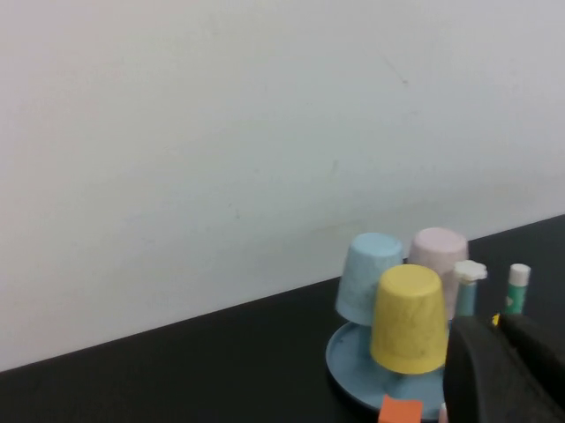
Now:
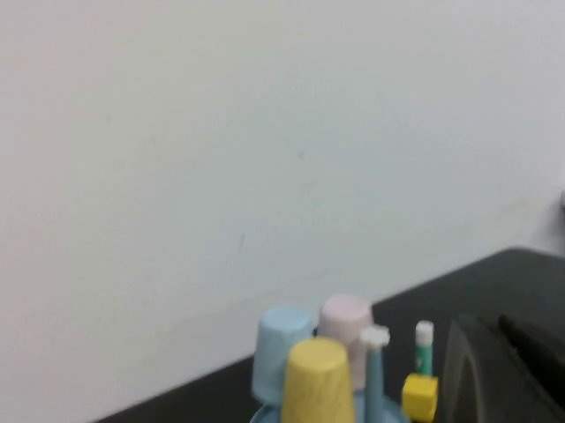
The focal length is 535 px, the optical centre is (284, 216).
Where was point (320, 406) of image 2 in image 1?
[411, 329]
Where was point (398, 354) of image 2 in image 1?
[486, 293]
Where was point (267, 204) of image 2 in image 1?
[363, 130]
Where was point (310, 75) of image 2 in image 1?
out of view
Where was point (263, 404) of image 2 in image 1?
[347, 323]
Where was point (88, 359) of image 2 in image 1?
[184, 265]
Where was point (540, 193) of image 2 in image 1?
out of view
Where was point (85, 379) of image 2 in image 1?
[180, 283]
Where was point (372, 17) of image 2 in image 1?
out of view
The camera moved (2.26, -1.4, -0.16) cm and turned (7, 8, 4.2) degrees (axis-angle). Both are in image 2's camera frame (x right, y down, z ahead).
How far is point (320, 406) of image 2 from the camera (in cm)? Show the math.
Same point in image 1: (411, 329)
Lens distortion: small
Without the rotation = (411, 329) rotated by (-7, -8, -4.2) degrees = (347, 389)
Parallax in x = 347 - 320 = 27 px
Pixels from centre = 347 - 284 = 63 px
Depth = (focal length * move right - pixels from centre * move ahead) / parallax = (535 * 2.26 - 63 * (-0.16)) / 27 = (1209.1 - (-10.08)) / 27 = 1219.18 / 27 = 45.2 cm
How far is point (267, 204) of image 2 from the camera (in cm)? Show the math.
Same point in image 1: (363, 130)
Lens distortion: small
Without the rotation = (363, 130) rotated by (-7, -8, -4.2) degrees = (283, 194)
Parallax in x = 283 - 267 = 16 px
Pixels from centre = 283 - 284 = -1 px
Depth = (focal length * move right - pixels from centre * move ahead) / parallax = (535 * 2.26 - (-1) * (-0.16)) / 16 = (1209.1 - 0.16) / 16 = 1208.94 / 16 = 75.6 cm
